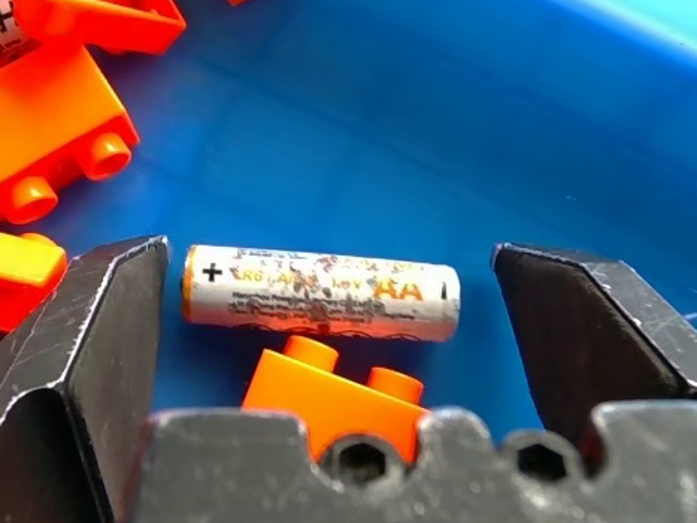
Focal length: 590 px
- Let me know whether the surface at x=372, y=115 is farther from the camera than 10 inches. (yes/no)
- No.
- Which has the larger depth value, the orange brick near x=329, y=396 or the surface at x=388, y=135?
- The surface at x=388, y=135.
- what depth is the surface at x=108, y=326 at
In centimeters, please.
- About 6.9 centimeters.
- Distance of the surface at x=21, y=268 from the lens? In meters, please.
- About 0.094 meters.
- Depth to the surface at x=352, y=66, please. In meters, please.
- About 0.129 meters.
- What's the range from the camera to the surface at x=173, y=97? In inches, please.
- About 4.8 inches.
